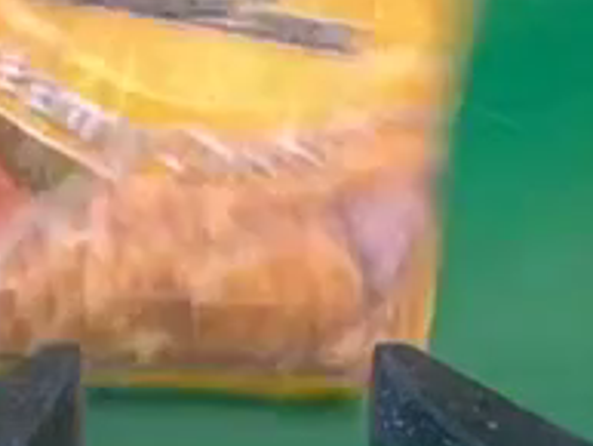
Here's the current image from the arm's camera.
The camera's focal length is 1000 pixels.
1. the spot at pixel x=35, y=438 vs the spot at pixel x=548, y=118, which is further away
A. the spot at pixel x=548, y=118
B. the spot at pixel x=35, y=438
A
2. The spot at pixel x=533, y=201 and the spot at pixel x=542, y=176: distance?
10 mm.
3. how far away is the spot at pixel x=542, y=176 from the camera in this shot
A. 309 mm
B. 1101 mm
C. 584 mm
A
